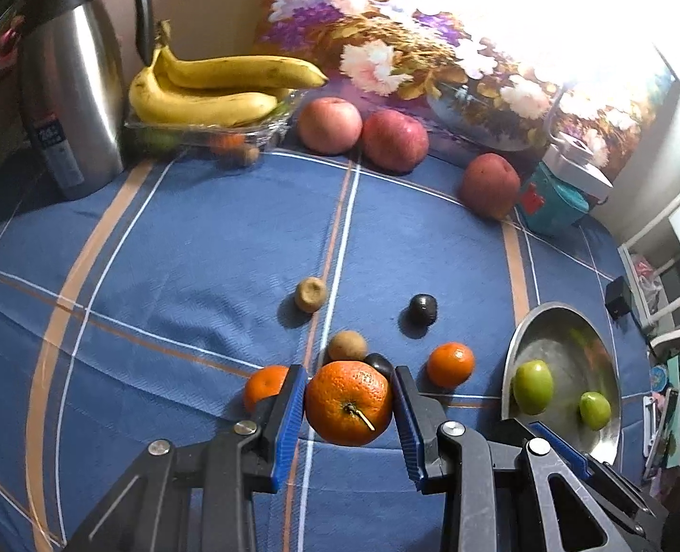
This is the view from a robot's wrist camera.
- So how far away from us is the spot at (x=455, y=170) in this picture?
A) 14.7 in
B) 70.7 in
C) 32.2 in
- A)
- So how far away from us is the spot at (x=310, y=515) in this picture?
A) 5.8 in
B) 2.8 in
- A)
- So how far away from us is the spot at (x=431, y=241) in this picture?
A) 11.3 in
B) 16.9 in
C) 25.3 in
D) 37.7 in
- A)
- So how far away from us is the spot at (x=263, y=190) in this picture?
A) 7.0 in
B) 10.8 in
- B)
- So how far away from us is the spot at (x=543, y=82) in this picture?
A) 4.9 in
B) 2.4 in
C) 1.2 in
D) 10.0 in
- D)
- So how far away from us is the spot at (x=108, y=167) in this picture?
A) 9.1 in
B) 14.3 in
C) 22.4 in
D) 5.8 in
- A)
